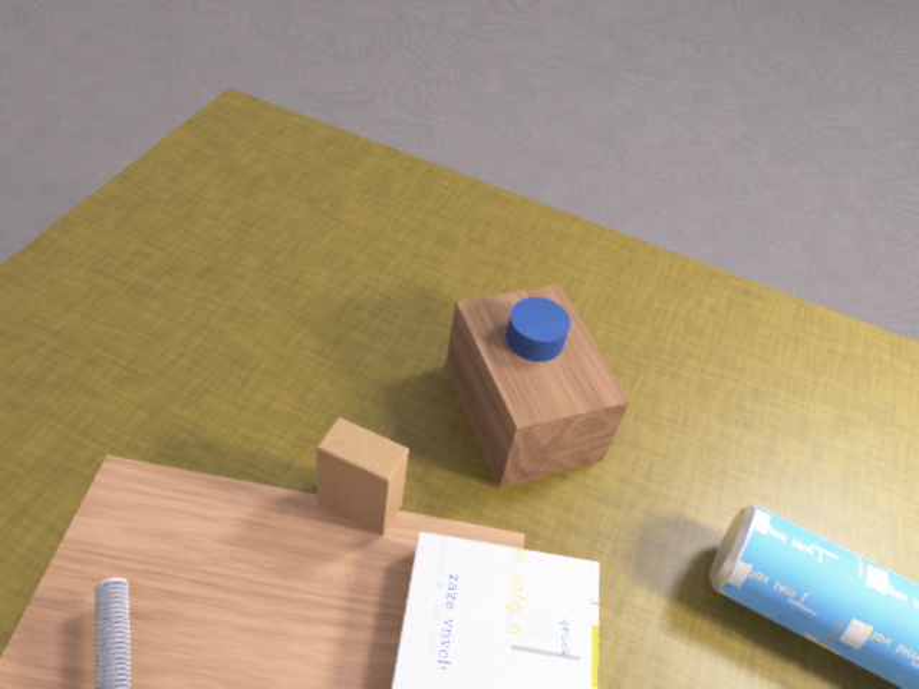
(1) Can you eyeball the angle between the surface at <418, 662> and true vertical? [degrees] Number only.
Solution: 90
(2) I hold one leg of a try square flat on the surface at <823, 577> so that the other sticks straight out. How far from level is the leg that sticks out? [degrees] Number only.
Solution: 69
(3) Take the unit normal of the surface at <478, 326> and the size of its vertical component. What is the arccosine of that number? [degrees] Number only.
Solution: 1
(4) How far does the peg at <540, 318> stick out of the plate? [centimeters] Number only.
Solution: 1.8
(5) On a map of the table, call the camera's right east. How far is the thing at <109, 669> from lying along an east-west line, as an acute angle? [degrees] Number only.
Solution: 74
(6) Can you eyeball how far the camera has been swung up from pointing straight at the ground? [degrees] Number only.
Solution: 42
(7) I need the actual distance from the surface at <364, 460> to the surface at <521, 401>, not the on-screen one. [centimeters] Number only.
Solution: 9.8
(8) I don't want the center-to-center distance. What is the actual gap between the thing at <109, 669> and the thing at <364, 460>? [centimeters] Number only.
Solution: 10.7
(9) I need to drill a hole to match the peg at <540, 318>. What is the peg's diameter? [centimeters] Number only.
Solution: 3.6
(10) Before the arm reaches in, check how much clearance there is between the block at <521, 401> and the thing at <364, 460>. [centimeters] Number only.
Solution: 6.1
